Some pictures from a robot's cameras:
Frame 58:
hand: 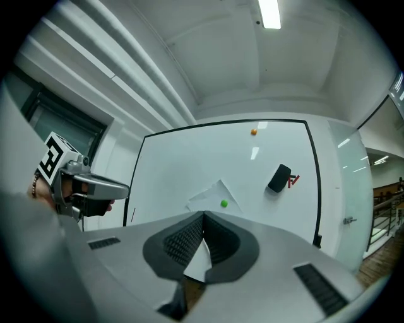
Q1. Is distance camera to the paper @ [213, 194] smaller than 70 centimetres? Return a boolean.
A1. true

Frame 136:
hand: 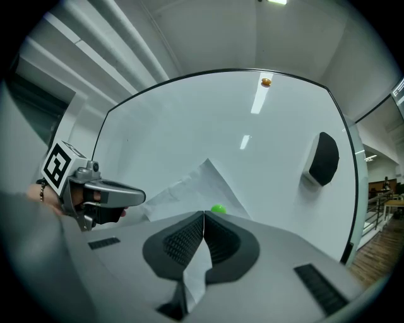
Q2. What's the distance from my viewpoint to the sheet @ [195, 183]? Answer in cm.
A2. 19.8

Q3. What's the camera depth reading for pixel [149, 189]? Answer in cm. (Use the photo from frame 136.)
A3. 22.4

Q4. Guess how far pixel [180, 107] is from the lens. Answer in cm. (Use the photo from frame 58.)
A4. 81.6

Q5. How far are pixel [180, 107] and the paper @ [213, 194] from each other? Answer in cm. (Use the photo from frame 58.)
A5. 81.3

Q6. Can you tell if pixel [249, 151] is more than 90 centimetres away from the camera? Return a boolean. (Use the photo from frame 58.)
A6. false

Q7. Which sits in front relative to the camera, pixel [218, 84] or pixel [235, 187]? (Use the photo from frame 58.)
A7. pixel [235, 187]

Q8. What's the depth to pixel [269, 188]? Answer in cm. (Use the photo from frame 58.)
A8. 35.3

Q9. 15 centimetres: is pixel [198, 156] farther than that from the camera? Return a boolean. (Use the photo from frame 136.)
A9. true

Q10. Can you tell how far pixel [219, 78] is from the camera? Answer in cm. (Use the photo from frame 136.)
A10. 25.2

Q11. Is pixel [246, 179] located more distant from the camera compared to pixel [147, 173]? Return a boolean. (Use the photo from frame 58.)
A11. false

